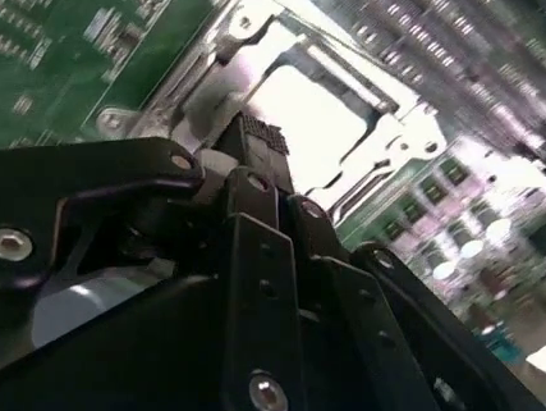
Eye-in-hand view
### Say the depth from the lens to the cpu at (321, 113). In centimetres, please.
16.3 cm

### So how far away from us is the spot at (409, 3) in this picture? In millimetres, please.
152 mm

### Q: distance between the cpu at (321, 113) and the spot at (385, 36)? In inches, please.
1.2 in

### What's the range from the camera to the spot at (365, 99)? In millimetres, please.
166 mm

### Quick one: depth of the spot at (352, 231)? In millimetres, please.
205 mm

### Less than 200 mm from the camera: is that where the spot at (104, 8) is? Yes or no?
Yes

